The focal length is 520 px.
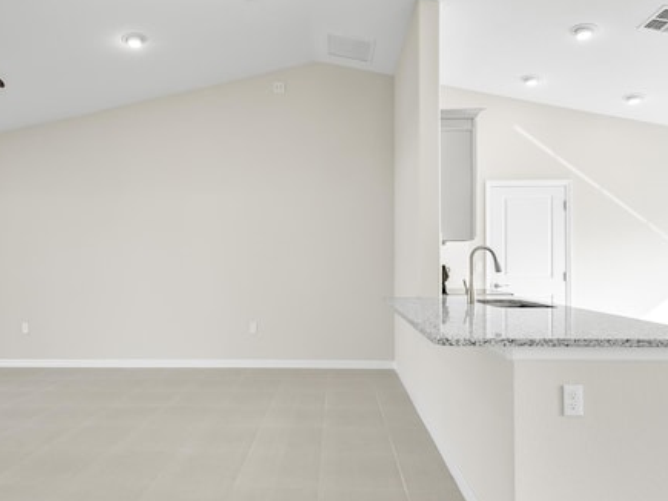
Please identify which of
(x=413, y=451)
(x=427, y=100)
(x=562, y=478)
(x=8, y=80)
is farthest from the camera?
(x=8, y=80)

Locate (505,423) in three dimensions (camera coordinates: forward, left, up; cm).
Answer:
(189, -62, -63)

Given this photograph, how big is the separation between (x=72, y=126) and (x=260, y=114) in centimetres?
211

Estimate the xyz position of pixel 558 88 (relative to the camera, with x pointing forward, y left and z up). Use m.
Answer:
(5.23, -2.20, 1.59)

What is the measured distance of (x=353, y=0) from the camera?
4.28m

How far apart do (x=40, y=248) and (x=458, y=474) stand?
5115 millimetres

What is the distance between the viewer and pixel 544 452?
1.85 m

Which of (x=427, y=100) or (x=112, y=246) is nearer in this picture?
(x=427, y=100)

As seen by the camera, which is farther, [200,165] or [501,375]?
[200,165]

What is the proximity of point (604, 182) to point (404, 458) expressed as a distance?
162 inches

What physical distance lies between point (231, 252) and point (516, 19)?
3.51 meters

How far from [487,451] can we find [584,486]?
389 mm

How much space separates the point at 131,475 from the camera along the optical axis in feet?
8.99

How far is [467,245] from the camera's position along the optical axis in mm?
5580

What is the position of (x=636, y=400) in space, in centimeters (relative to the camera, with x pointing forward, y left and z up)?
(184, -106, -53)

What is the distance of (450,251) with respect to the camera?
559 cm

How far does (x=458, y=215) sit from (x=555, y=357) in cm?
219

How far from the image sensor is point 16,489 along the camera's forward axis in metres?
2.56

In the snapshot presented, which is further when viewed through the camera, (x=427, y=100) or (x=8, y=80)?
(x=8, y=80)

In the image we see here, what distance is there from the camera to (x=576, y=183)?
5662 mm

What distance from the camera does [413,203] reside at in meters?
4.21

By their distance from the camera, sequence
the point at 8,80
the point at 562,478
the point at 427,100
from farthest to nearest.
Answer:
the point at 8,80 > the point at 427,100 > the point at 562,478

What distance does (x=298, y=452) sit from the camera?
10.2 ft
